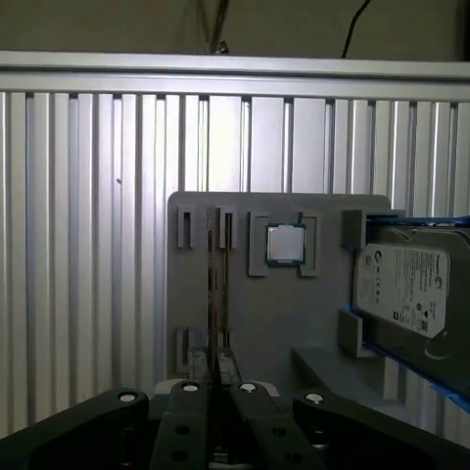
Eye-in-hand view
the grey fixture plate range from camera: 35.7cm.
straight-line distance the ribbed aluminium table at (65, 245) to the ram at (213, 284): 14.1cm.
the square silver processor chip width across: 3.4cm.
